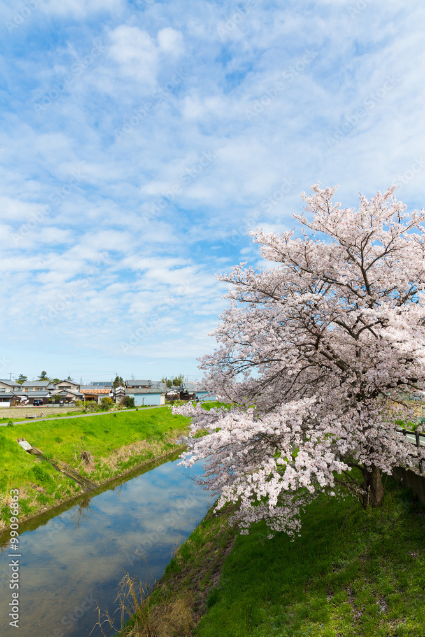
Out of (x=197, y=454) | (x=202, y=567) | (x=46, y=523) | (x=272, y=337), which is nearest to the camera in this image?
(x=197, y=454)

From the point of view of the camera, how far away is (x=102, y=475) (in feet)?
96.2

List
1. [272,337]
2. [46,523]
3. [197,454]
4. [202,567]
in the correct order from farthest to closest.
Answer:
1. [46,523]
2. [202,567]
3. [272,337]
4. [197,454]

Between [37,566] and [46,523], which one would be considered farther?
[46,523]

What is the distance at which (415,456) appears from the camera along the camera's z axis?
1123 centimetres

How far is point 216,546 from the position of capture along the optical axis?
16.5 metres

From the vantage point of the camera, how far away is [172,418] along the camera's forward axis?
55938 mm

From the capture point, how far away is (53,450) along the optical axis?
1137 inches

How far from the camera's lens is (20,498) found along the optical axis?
21.4m

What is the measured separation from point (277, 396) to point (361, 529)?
513 centimetres

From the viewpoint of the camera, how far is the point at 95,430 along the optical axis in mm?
37875

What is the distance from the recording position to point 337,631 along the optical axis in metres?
8.22

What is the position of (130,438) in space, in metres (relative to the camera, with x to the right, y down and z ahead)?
(-9.57, 14.10, 39.28)

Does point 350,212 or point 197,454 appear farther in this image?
point 350,212

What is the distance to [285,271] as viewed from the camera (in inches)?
507

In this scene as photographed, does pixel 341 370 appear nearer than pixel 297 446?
No

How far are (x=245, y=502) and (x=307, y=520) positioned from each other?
5765 mm

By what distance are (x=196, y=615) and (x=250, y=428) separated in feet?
26.1

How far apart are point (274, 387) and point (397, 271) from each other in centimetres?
615

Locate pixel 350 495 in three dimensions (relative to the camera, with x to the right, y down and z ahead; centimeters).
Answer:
(582, 747, 1414)

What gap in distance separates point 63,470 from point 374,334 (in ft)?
86.5

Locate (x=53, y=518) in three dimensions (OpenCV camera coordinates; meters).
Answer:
(-10.36, 13.04, 21.84)

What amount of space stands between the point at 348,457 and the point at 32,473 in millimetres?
21858
